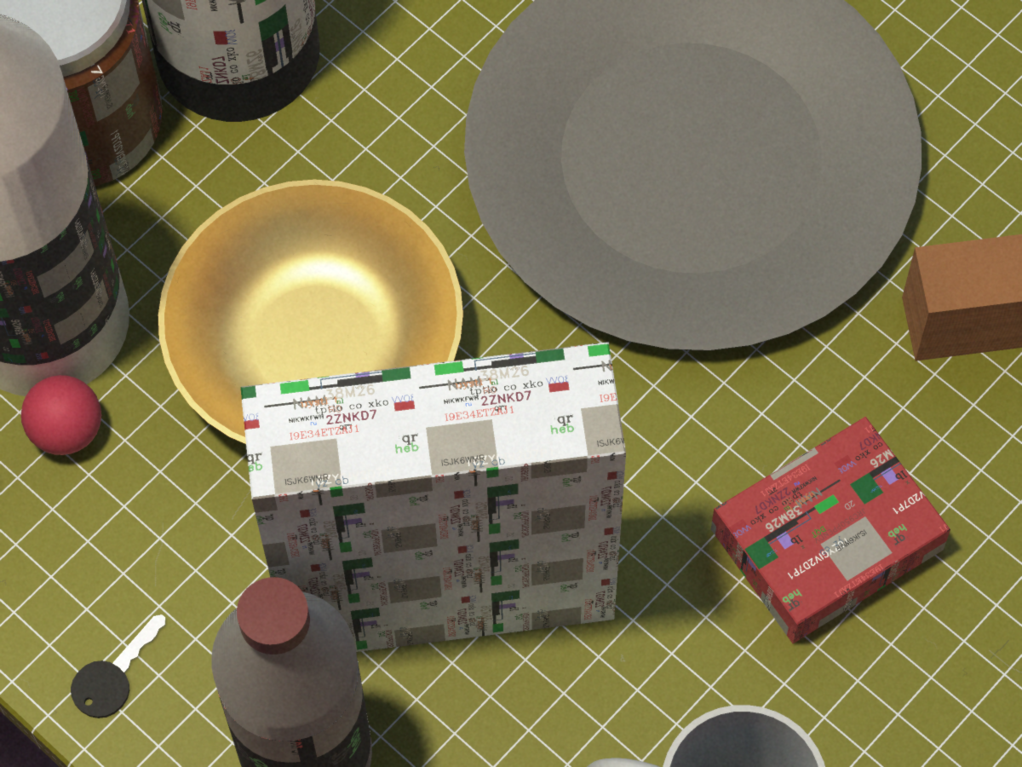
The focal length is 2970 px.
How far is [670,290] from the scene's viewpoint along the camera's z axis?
1525 mm

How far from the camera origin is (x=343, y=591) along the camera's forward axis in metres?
1.376

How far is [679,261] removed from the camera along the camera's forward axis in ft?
5.042

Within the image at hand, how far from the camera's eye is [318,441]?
1.270 metres

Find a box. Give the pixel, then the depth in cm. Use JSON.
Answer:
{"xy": [829, 529], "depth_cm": 144.8}

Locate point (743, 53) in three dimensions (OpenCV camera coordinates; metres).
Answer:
(0.124, -0.176, 1.587)

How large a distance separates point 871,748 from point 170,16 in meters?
0.502

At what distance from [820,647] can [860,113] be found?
0.961ft

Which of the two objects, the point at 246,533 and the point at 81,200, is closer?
the point at 81,200

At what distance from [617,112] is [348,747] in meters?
0.397

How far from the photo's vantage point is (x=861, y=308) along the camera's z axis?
152.9 cm

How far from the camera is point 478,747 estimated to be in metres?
1.436

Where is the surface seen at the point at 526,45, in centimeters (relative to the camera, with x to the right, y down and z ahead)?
(0.8, -17.9, 157.6)

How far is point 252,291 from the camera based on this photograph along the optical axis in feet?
5.020

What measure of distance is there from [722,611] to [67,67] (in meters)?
0.417

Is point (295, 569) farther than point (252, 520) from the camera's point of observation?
No

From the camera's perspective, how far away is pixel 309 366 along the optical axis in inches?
59.61

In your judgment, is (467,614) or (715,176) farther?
(715,176)

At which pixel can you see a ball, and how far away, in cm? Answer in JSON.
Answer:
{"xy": [60, 415], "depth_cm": 146.7}
